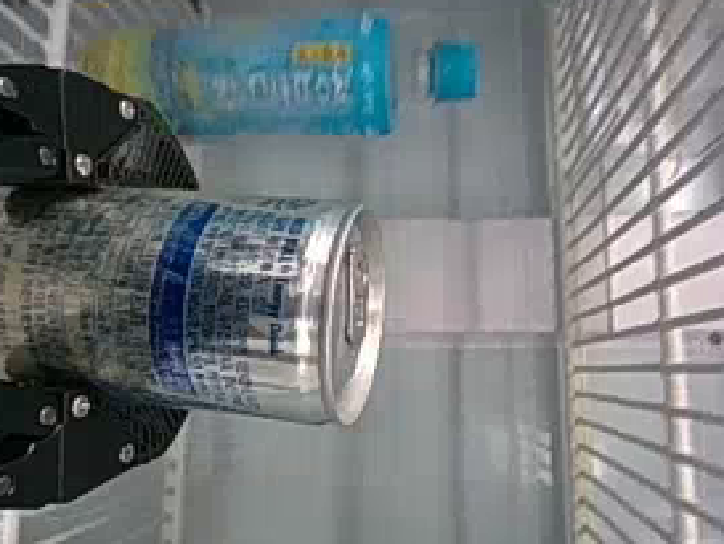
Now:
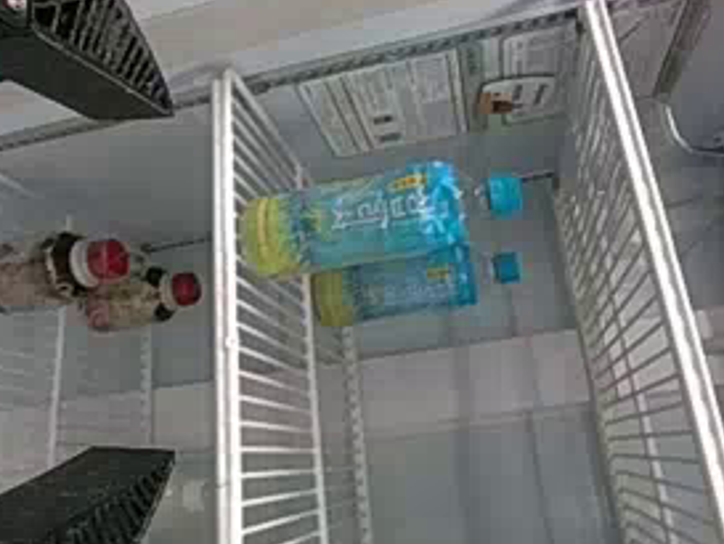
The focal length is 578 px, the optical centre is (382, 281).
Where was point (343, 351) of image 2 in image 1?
hidden
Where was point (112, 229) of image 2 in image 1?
out of view
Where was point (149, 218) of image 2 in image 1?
out of view
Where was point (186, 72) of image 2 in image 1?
out of view
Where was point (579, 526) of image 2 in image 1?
[506, 521]
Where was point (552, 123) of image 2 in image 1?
out of view
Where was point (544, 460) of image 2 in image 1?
[470, 414]
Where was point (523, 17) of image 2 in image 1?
out of view
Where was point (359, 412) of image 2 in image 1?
hidden
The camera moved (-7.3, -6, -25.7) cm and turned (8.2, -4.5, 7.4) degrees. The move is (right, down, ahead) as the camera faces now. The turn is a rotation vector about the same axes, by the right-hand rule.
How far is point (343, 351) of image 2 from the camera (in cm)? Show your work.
In image 1: hidden, so can't triangulate
Depth ≈ 70.9 cm
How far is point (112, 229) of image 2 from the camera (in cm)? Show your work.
In image 1: out of view, so can't triangulate
Depth ≈ 71.7 cm
